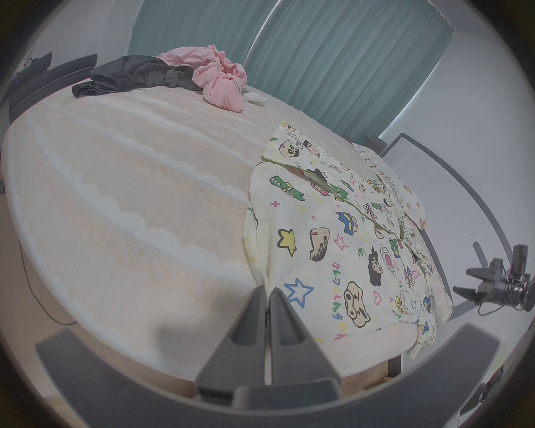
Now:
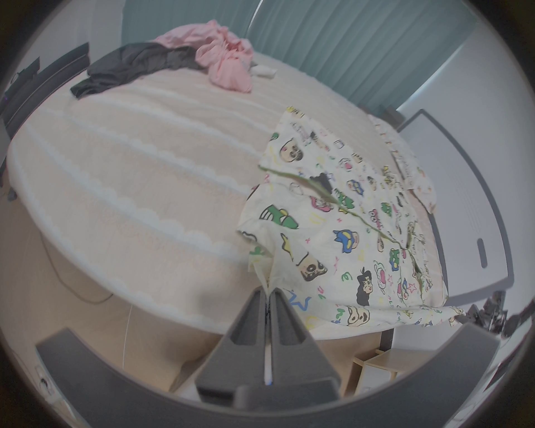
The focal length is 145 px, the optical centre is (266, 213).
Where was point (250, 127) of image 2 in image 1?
[240, 137]
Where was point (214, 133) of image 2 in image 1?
[201, 138]
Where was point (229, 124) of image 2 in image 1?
[218, 132]
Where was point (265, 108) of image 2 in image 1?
[255, 125]
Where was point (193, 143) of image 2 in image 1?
[178, 142]
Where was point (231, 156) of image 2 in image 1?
[217, 158]
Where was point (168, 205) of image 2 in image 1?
[134, 196]
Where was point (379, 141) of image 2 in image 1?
[364, 164]
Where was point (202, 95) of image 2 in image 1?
[194, 109]
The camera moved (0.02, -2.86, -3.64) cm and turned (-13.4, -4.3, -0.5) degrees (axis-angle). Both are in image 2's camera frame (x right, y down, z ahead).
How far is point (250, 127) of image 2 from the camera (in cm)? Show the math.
Match in image 1: (240, 137)
Lens distortion: too large to triangulate
Depth by eye ≈ 23.3 cm
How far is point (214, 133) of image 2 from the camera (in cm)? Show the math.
Match in image 1: (201, 138)
Lens distortion: too large to triangulate
Depth by eye ≈ 19.5 cm
